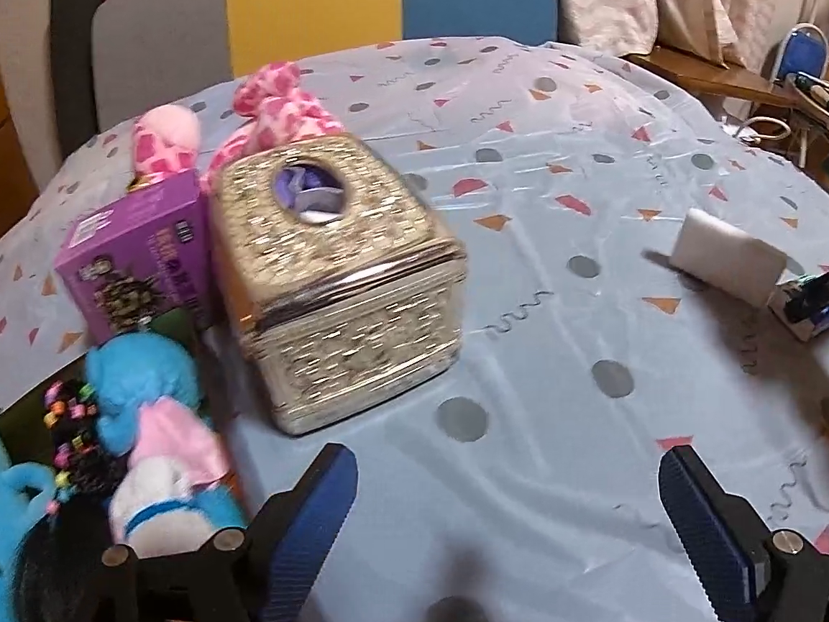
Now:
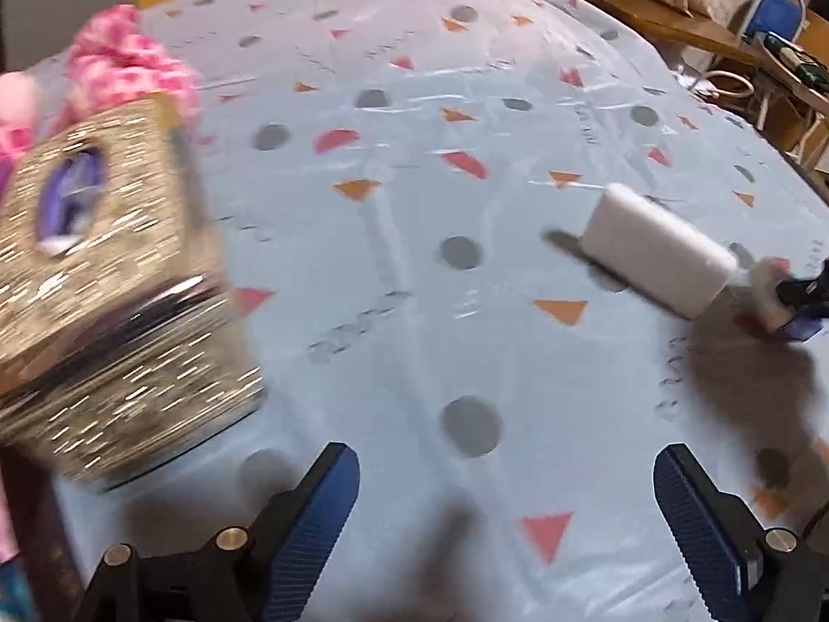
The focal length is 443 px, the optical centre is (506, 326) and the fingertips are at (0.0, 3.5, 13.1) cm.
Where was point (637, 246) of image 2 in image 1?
[713, 255]
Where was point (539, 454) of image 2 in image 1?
[663, 397]
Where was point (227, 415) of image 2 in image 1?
[432, 367]
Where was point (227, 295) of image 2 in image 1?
[464, 260]
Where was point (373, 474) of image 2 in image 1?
[547, 409]
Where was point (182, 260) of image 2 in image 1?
[435, 232]
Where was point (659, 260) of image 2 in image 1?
[731, 266]
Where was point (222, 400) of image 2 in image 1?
[436, 349]
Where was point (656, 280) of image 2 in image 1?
[730, 281]
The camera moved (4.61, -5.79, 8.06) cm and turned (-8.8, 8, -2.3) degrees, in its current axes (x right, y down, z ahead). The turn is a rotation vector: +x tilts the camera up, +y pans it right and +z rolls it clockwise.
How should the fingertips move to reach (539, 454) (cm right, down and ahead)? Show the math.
Same point in image 1: (663, 397)
Lens distortion: small
Corrected for the turn = (663, 397) rotated by (8.8, -8, 2.3) degrees = (593, 332)
Shift in y = 332 − 454 = -122 px
Pixels from centre = 332 − 326 = 6 px
Depth = (focal length × move down − pixels from centre × move ahead) ÷ shift = (443 × (-5.79) − 6 × 8.06) ÷ (-122) = (-2564.97 − 48.36) ÷ (-122) = -2613.33 ÷ (-122) = 21.4 cm
Right of the camera ≈ 1.6 cm
Down from the camera ≈ 6.4 cm
Offset = (right, down, depth) − fingertips = (1.6, 6.4, 21.4) − (0.0, 3.5, 13.1) = (1.6, 2.9, 8.3) cm
If I closed now, would that point be between the fingertips? no
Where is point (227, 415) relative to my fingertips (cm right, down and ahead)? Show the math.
Same point in image 1: (432, 367)
Lens distortion: too large to triangulate
Depth ≈ 16.9 cm
Right of the camera ≈ -12.7 cm
Down from the camera ≈ 4.0 cm
Offset = (right, down, depth) − fingertips = (-12.7, 4.0, 16.9) − (0.0, 3.5, 13.1) = (-12.7, 0.5, 3.8) cm
If I closed now, would that point be between the fingertips? no
